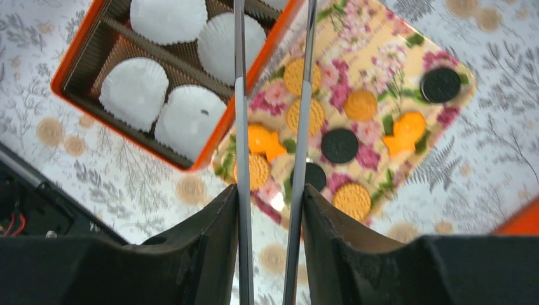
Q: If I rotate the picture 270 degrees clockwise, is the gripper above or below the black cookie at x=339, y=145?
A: Below
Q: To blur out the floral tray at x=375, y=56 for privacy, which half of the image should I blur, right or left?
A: Right
